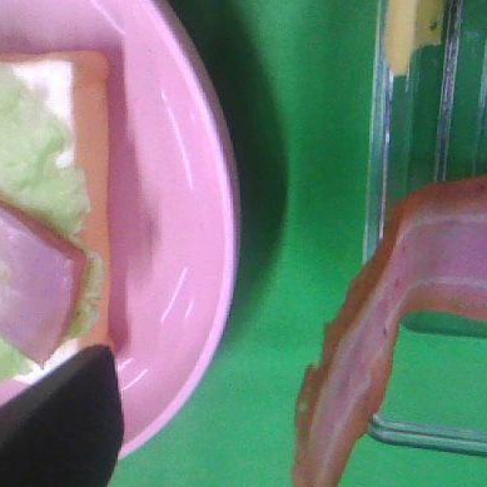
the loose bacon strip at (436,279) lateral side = right
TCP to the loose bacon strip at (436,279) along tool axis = 7 centimetres
